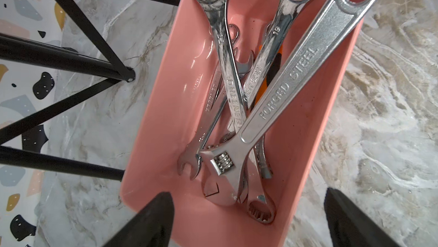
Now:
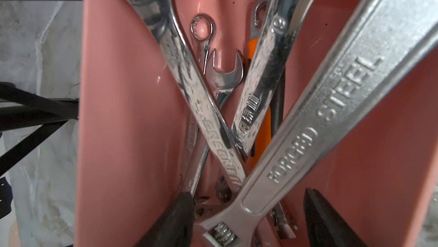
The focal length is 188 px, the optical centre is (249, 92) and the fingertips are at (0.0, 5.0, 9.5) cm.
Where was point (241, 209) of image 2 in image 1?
[240, 140]
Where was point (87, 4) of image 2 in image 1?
[180, 6]
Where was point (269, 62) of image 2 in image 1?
[270, 49]
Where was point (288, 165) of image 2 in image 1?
[271, 106]
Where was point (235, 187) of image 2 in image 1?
[238, 128]
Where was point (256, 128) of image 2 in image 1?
[258, 90]
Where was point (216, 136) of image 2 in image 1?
[233, 90]
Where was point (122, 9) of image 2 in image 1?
[196, 13]
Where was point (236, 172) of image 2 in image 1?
[241, 116]
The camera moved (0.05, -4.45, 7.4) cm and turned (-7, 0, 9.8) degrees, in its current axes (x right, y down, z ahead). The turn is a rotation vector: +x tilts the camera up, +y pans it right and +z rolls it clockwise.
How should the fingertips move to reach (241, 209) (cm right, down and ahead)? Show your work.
Match in image 1: (240, 140)
Lens distortion: small
Without the rotation = (240, 140) rotated by (7, 0, -9.8) degrees = (246, 117)
Shift in y = 117 - 209 = -92 px
Pixels from centre = 117 - 92 = 25 px
Depth = (focal length * move down - pixels from centre * move ahead) / shift = (188 * (-4.45) - 25 * 7.4) / (-92) = (-836.6 - 185) / (-92) = -1021.6 / (-92) = 11.1 cm
Right of the camera: about -0.5 cm
Down from the camera: about 6.4 cm
From the fingertips = (right, down, depth) - fingertips = (-0.5, 6.4, 11.1) - (0.0, 5.0, 9.5) = (-0.5, 1.4, 1.6) cm
Between the fingers? no
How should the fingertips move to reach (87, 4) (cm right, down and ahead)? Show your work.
Match in image 1: (180, 6)
Lens distortion: small
Without the rotation = (180, 6) rotated by (7, 0, -9.8) degrees = (159, -9)
Shift in x = 159 - 87 = 72 px
Pixels from centre = 159 - 249 = -90 px
Depth = (focal length * move right - pixels from centre * move ahead) / shift = (188 * 0.05 - (-90) * 7.4) / 72 = (9.4 - (-666)) / 72 = 675.4 / 72 = 9.4 cm
Right of the camera: about -8.1 cm
Down from the camera: about -4.2 cm
From the fingertips = (right, down, depth) - fingertips = (-8.1, -4.2, 9.4) - (0.0, 5.0, 9.5) = (-8.1, -9.2, -0.1) cm
Between the fingers? no
